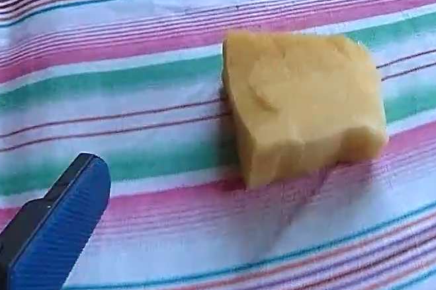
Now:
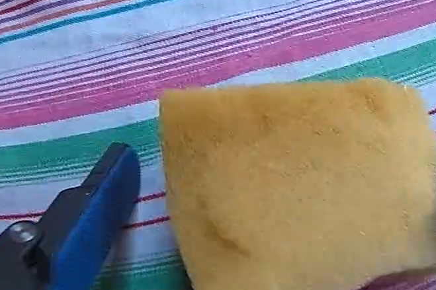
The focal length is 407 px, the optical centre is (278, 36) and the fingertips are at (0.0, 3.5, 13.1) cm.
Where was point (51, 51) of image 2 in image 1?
[121, 13]
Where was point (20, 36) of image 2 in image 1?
[95, 1]
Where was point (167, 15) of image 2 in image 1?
out of view
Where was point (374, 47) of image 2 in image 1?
[339, 27]
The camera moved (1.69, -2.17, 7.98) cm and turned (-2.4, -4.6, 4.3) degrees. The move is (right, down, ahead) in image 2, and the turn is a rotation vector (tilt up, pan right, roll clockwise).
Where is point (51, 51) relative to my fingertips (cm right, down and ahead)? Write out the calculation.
In image 1: (121, 13)
Lens distortion: too large to triangulate
Depth by eye ≈ 13.8 cm
Right of the camera ≈ -8.7 cm
Down from the camera ≈ 0.6 cm
From the fingertips = (right, down, depth) - fingertips = (-8.7, 0.6, 13.8) - (0.0, 3.5, 13.1) = (-8.7, -2.9, 0.7) cm
If I closed now, would that point be between the fingertips? no
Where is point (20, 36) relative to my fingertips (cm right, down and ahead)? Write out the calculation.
In image 1: (95, 1)
Lens distortion: too large to triangulate
Depth by eye ≈ 14.2 cm
Right of the camera ≈ -10.5 cm
Down from the camera ≈ 0.0 cm
From the fingertips = (right, down, depth) - fingertips = (-10.5, 0.0, 14.2) - (0.0, 3.5, 13.1) = (-10.5, -3.5, 1.1) cm
If I closed now, would that point be between the fingertips? no
